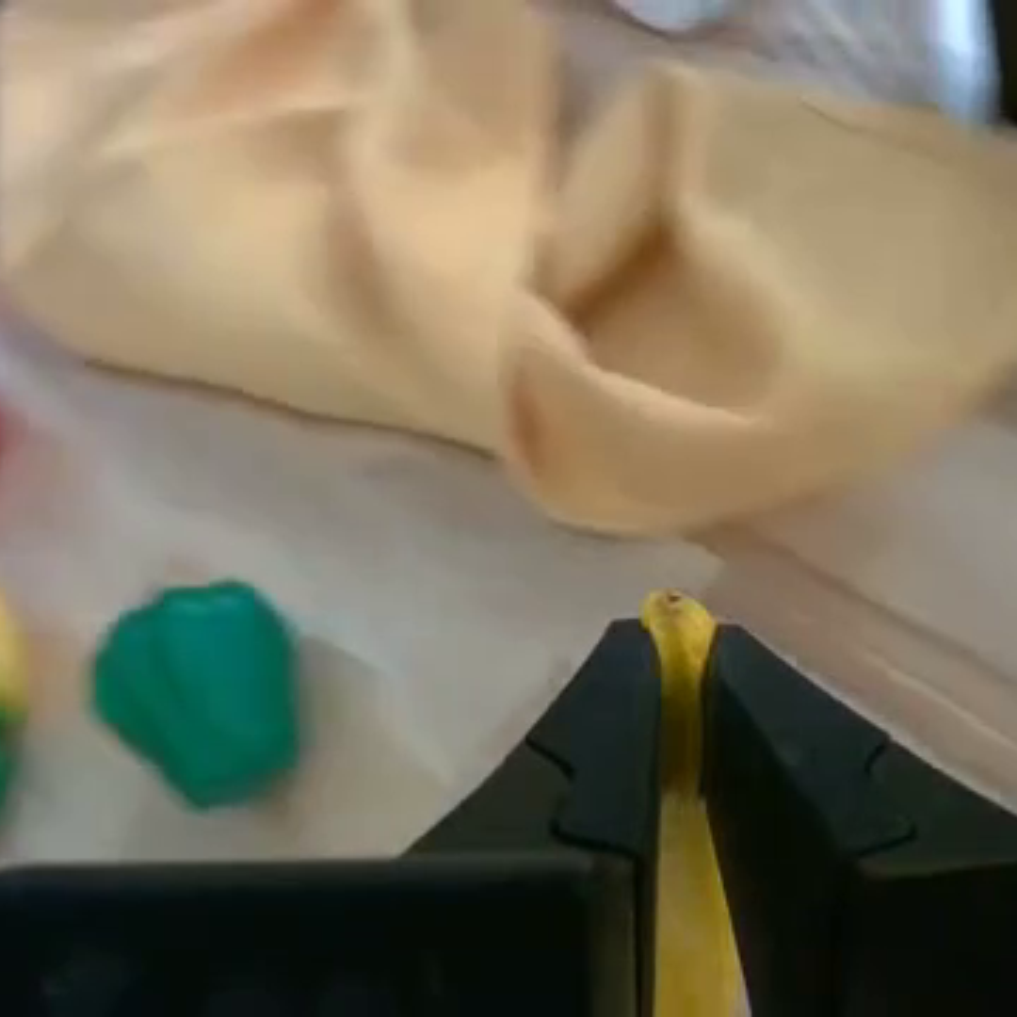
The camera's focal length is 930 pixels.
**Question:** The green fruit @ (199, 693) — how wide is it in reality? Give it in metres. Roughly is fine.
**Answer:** 0.05

